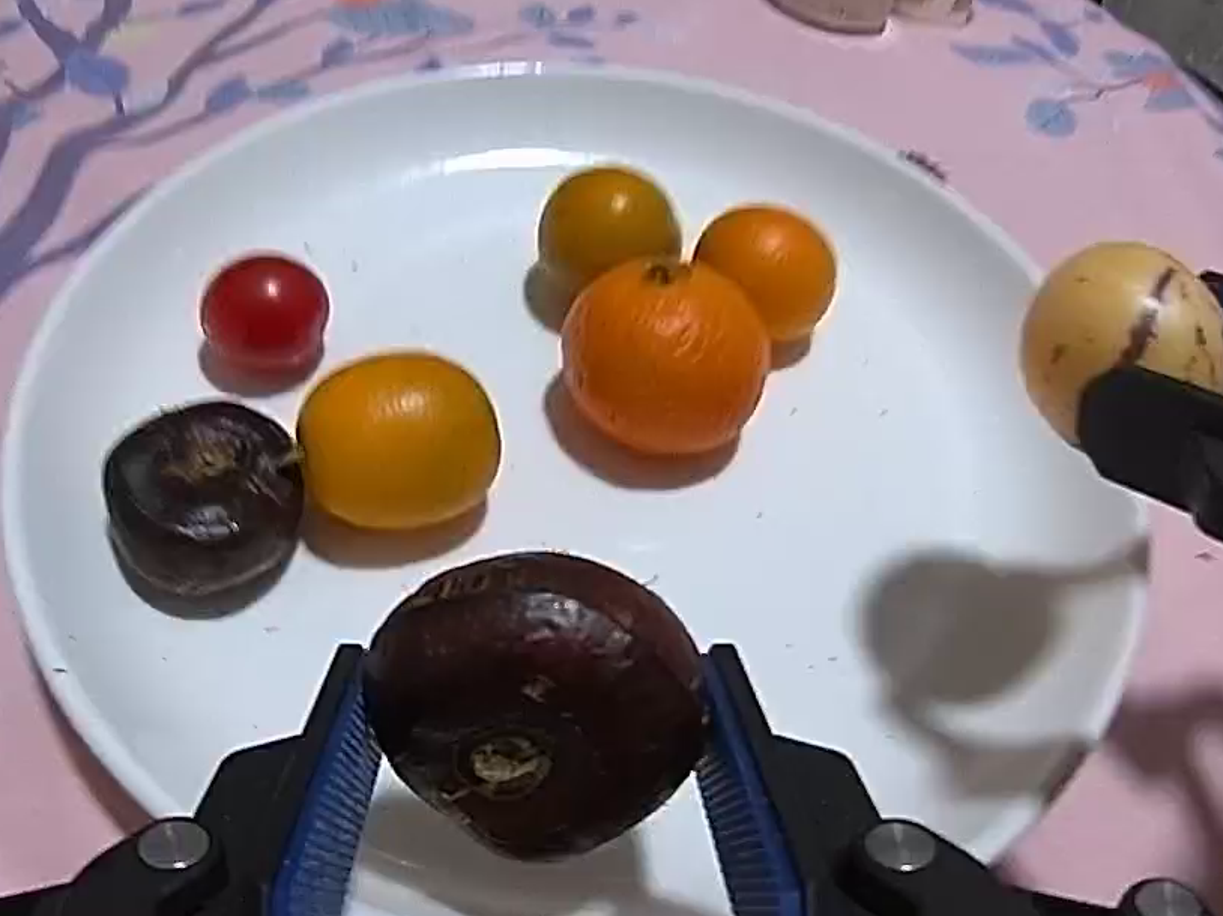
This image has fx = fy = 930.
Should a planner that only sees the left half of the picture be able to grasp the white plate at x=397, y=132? Yes
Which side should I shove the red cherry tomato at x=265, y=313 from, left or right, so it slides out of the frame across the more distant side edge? Left
